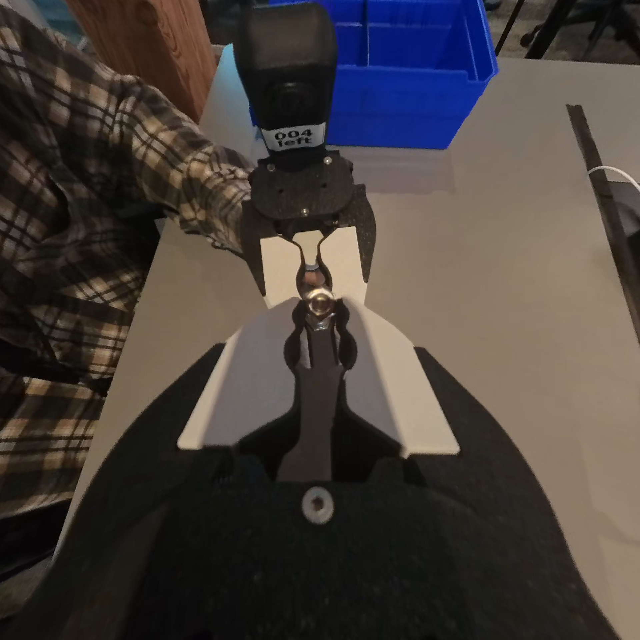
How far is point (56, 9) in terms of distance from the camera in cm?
177.6

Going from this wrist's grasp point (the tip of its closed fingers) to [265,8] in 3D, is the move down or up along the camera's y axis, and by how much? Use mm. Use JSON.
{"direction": "up", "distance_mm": 117}

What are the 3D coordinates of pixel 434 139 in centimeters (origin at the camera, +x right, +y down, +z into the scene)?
(16.4, -25.8, 38.4)

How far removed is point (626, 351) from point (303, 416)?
1.205 feet

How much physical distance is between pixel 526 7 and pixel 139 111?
296.6 centimetres

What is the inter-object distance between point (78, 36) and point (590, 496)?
9.977 feet

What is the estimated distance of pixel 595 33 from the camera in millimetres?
1597

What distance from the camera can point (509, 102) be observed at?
0.435m

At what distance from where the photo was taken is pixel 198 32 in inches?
22.66

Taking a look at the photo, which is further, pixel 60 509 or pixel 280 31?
pixel 60 509

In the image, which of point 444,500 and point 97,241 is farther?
point 97,241

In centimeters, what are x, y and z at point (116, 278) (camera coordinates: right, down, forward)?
(-25.4, -5.2, 33.6)

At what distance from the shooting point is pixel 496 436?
0.066 m

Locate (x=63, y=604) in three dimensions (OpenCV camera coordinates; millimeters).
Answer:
(-38, 43, 40)

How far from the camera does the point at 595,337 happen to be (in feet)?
1.003

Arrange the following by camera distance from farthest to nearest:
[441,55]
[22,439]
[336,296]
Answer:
[441,55], [22,439], [336,296]

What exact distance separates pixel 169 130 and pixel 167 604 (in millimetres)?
394

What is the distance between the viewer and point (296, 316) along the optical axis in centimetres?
11.5

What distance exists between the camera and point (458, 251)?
0.343m

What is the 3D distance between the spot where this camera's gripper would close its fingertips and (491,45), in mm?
416

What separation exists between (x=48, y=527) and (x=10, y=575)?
0.126 feet

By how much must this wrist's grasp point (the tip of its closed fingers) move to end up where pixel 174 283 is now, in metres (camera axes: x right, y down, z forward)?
(-0.178, -0.035, 0.184)

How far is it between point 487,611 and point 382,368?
0.178 ft

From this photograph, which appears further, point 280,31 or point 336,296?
point 336,296

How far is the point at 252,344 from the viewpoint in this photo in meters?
0.094

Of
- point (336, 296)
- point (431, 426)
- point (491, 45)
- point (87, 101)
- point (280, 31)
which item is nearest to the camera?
point (431, 426)

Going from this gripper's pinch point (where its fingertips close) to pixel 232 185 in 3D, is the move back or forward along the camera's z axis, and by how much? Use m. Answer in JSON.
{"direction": "forward", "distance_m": 0.137}
